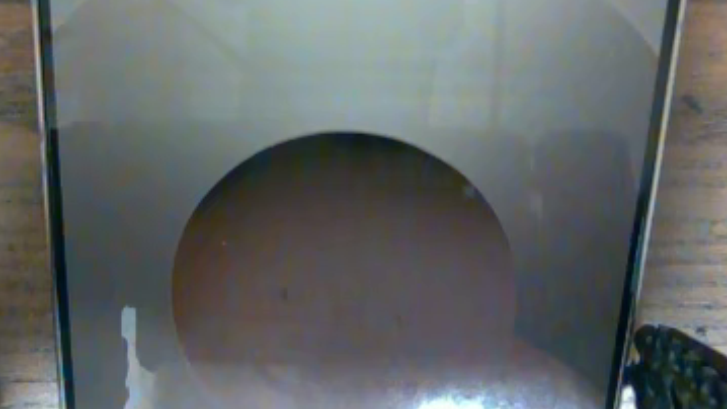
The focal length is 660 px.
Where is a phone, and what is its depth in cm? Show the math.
Position in the image: (357, 67)
Opposite edges: (45, 188), (655, 188)
Apparent size = 655 - 45 = 610 px
Real size: about 8.3 cm
Distance from the camera = focal length * real size / apparent size = 660 * 8.3 / 610 = 9.0 cm
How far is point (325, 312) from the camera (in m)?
0.09
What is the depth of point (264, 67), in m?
0.08
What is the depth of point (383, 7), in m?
0.08
